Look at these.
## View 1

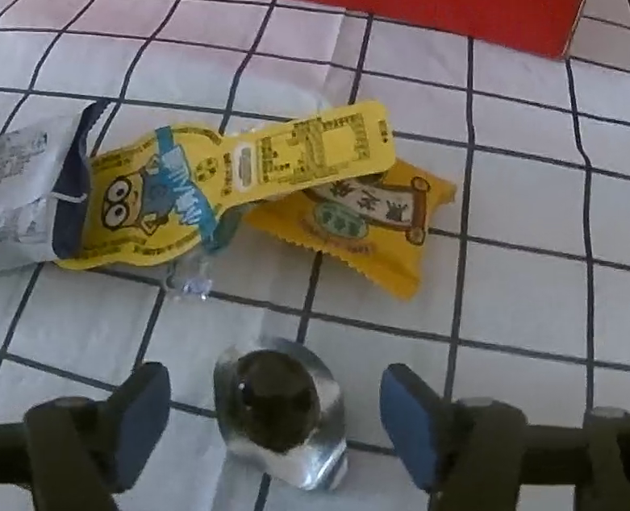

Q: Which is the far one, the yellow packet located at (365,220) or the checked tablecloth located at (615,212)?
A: checked tablecloth
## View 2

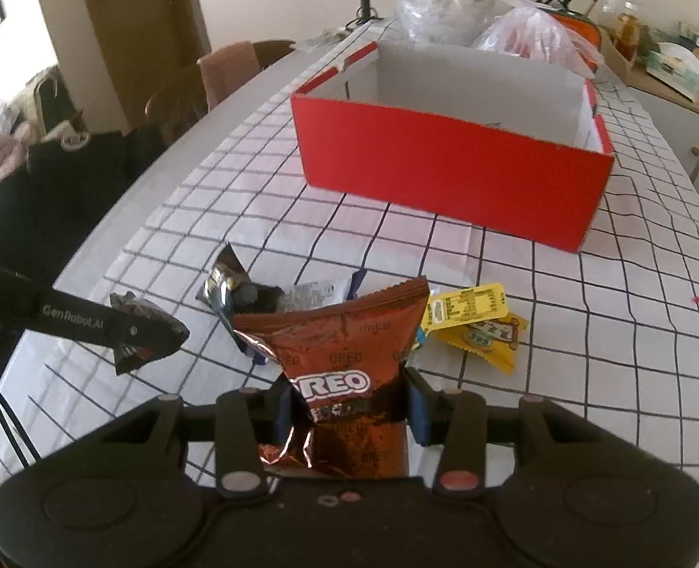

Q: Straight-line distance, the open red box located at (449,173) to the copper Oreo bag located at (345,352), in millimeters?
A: 214
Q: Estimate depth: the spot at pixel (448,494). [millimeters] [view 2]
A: 52
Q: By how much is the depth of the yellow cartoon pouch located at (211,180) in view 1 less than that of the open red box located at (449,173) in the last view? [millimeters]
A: 106
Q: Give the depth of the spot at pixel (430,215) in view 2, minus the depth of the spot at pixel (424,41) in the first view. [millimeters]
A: 81
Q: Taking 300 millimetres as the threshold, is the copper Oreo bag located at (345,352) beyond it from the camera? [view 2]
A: Nope.
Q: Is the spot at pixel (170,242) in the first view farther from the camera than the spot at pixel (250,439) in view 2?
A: Yep.
